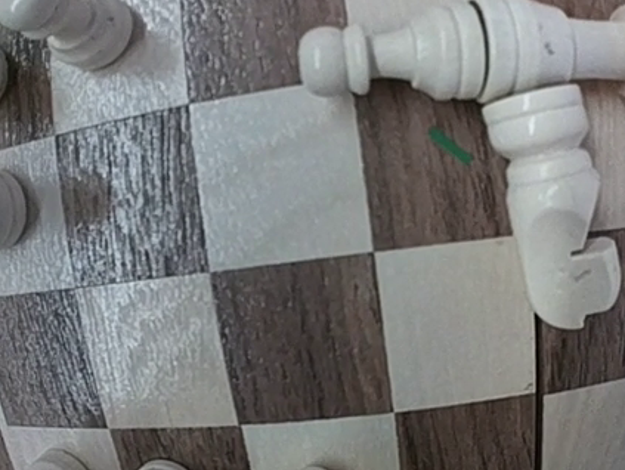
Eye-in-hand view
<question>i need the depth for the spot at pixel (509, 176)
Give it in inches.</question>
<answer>3.0 inches.</answer>
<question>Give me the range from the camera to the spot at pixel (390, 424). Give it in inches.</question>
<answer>3.5 inches.</answer>
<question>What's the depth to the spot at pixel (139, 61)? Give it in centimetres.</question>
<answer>8.8 centimetres.</answer>
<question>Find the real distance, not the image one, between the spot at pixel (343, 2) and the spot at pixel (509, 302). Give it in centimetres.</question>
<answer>6.1 centimetres.</answer>
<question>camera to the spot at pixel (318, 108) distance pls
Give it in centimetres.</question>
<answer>8.5 centimetres.</answer>
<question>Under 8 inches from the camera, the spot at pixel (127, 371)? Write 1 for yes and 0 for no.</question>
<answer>1</answer>
